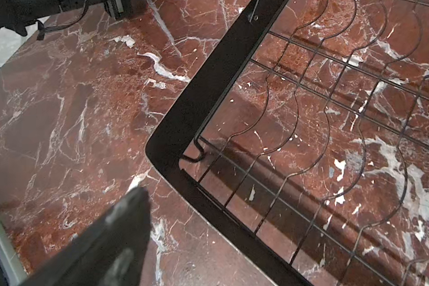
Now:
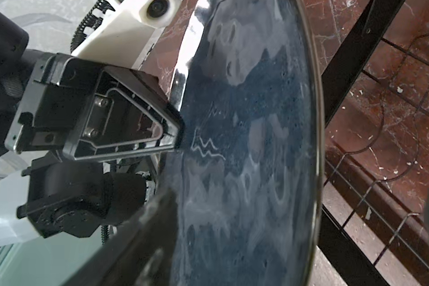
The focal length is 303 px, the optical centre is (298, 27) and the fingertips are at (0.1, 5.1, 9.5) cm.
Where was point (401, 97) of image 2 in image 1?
[285, 83]
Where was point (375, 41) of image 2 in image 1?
[262, 32]
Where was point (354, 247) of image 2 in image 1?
[234, 222]
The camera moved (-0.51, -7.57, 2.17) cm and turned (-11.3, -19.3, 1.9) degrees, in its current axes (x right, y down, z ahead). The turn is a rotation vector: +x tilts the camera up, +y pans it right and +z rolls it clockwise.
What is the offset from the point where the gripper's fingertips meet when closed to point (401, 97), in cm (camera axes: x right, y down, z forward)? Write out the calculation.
Match in image 1: (285, 83)
Lens distortion: small
Without the rotation = (285, 83) rotated by (11.3, 19.3, -1.9) degrees = (390, 22)
Shift in y = 22 - 97 = -75 px
Pixels from centre = 22 - 27 = -5 px
Depth = (focal length * move down - pixels from centre * move ahead) / shift = (303 * (-7.57) - (-5) * 2.17) / (-75) = (-2293.71 - (-10.85)) / (-75) = -2282.86 / (-75) = 30.4 cm
Right of the camera ~ 10.3 cm
Down from the camera ~ 6.5 cm
From the fingertips = (right, down, depth) - fingertips = (10.3, 6.5, 30.4) - (0.1, 5.1, 9.5) = (10.2, 1.4, 20.9) cm
Between the fingers? no
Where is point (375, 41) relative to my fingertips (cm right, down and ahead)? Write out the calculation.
Match in image 1: (262, 32)
Lens distortion: small
Without the rotation = (262, 32) rotated by (11.3, 19.3, -1.9) degrees = (365, -30)
Shift in y = -30 - 41 = -71 px
Pixels from centre = -30 - 27 = -57 px
Depth = (focal length * move down - pixels from centre * move ahead) / shift = (303 * (-7.57) - (-57) * 2.17) / (-71) = (-2293.71 - (-123.69)) / (-71) = -2170.02 / (-71) = 30.6 cm
Right of the camera = (x - centre x) * depth / focal length = (375 - 298) * 30.6 / 303 = 7.8 cm
Down from the camera = (y - centre y) * depth / focal length = (41 - 27) * 30.6 / 303 = 1.4 cm
From the fingertips = (right, down, depth) - fingertips = (7.8, 1.4, 30.6) - (0.1, 5.1, 9.5) = (7.7, -3.7, 21.1) cm
Between the fingers? no
